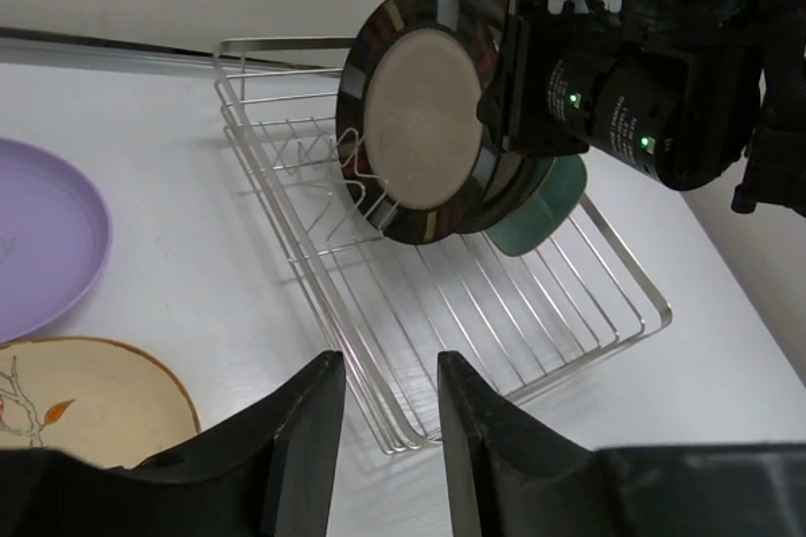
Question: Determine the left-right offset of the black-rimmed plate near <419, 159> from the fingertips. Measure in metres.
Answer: right 0.016m

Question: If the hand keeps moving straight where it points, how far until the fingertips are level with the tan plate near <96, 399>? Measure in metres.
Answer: 0.104m

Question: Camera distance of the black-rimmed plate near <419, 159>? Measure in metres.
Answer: 0.487m

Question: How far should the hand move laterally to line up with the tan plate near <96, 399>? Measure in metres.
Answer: left 0.221m

